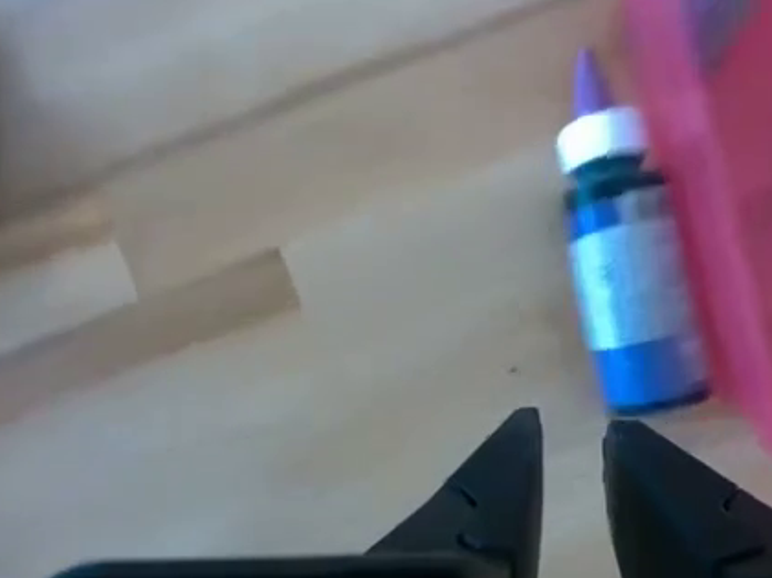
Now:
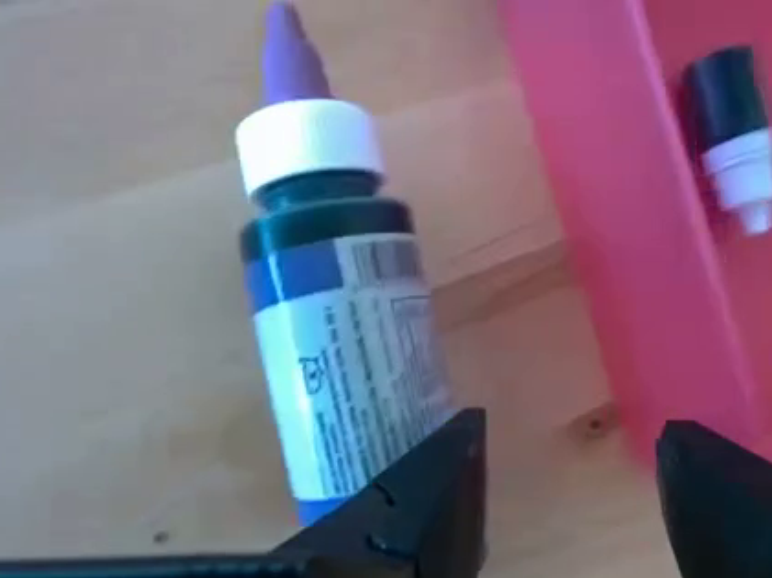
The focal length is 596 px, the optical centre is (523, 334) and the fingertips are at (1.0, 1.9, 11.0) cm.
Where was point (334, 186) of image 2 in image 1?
[614, 165]
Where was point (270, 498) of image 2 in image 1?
[578, 348]
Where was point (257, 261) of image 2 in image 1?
[572, 211]
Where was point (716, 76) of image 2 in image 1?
out of view
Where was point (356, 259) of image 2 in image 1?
[628, 207]
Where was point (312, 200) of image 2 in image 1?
[602, 174]
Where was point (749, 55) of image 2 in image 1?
out of view
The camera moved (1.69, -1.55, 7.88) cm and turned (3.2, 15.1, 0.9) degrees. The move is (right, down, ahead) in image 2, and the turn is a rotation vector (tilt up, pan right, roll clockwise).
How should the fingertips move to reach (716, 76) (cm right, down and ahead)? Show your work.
In image 1: out of view, so can't triangulate
Estimated depth ~ 16.5 cm
Right of the camera = (x - centre x) * depth / focal length = (716 - 523) * 16.5 / 596 = 5.3 cm
Down from the camera = (y - centre y) * depth / focal length = (76 - 334) * 16.5 / 596 = -7.1 cm
From the fingertips = (right, down, depth) - fingertips = (5.3, -7.1, 16.5) - (1.0, 1.9, 11.0) = (4.3, -9.0, 5.5) cm
Would closing now pinch that exact spot? no
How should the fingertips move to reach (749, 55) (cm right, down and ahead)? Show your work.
In image 1: out of view, so can't triangulate
Estimated depth ~ 16.7 cm
Right of the camera = (x - centre x) * depth / focal length = (749 - 523) * 16.7 / 596 = 6.3 cm
Down from the camera = (y - centre y) * depth / focal length = (55 - 334) * 16.7 / 596 = -7.8 cm
From the fingertips = (right, down, depth) - fingertips = (6.3, -7.8, 16.7) - (1.0, 1.9, 11.0) = (5.3, -9.7, 5.7) cm
Would closing now pinch that exact spot? no
